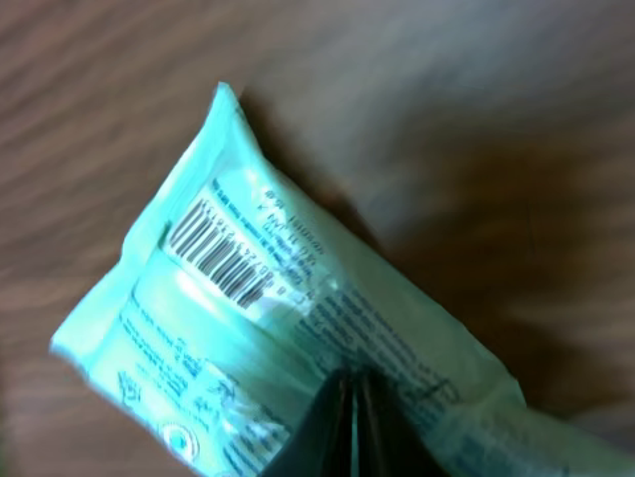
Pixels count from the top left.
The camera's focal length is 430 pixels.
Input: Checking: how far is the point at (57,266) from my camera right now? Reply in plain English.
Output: The camera sees the point at (57,266) at a depth of 0.134 m.
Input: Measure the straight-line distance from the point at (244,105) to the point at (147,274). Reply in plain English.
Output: As the crow flies, the point at (244,105) to the point at (147,274) is 0.047 m.
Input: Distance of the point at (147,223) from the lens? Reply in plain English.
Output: Seen from the camera, the point at (147,223) lies at a depth of 0.107 m.
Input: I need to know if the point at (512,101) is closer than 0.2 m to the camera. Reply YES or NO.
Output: YES
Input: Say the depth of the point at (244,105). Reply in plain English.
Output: The point at (244,105) has a depth from the camera of 0.105 m.
